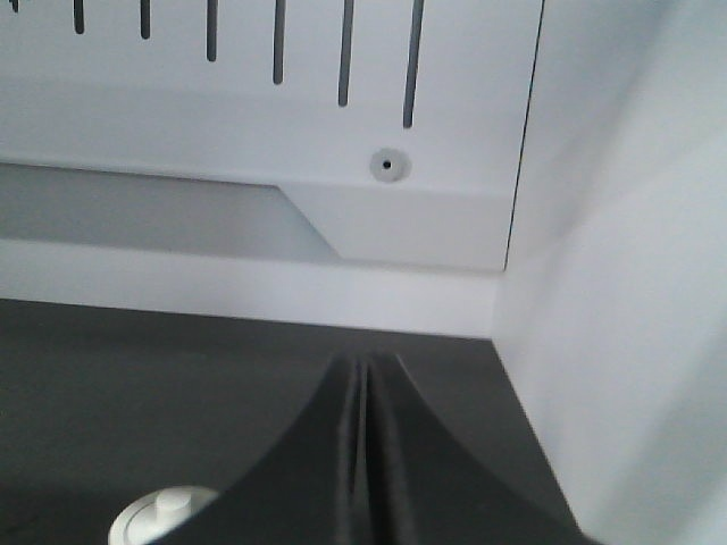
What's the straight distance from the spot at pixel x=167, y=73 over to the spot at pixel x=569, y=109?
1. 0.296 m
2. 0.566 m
2. 0.566 m
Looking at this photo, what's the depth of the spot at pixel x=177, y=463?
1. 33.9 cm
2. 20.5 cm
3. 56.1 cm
3. 56.1 cm
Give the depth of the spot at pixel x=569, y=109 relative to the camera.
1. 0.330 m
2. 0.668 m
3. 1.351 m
2. 0.668 m
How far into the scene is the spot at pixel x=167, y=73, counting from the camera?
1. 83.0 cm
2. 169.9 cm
1. 83.0 cm
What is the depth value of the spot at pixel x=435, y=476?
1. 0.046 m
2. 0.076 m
2. 0.076 m
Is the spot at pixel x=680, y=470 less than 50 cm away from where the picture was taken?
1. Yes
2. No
1. Yes
